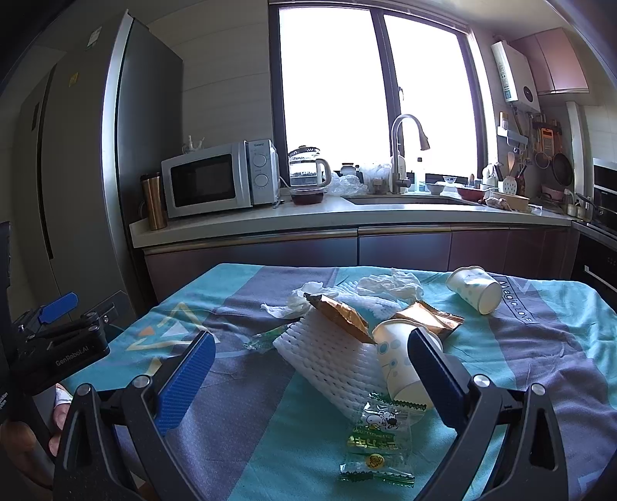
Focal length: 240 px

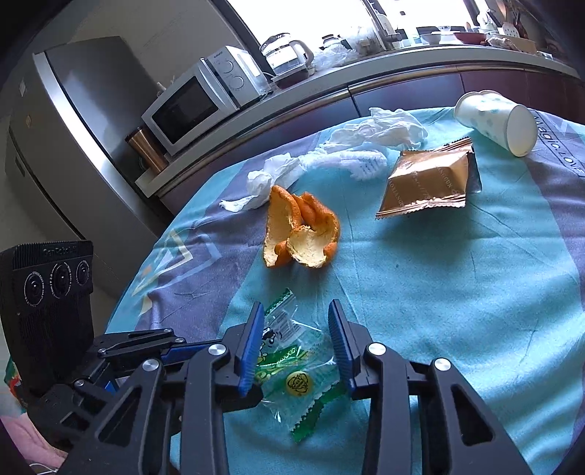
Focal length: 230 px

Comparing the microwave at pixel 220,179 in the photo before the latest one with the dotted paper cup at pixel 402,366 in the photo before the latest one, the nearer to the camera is the dotted paper cup.
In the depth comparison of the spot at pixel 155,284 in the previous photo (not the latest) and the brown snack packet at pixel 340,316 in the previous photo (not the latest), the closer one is the brown snack packet at pixel 340,316 in the previous photo (not the latest).
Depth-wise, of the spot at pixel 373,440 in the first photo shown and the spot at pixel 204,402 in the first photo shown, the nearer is the spot at pixel 373,440 in the first photo shown.
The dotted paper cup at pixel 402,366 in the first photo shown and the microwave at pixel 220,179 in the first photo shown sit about 0.83 metres from each other.
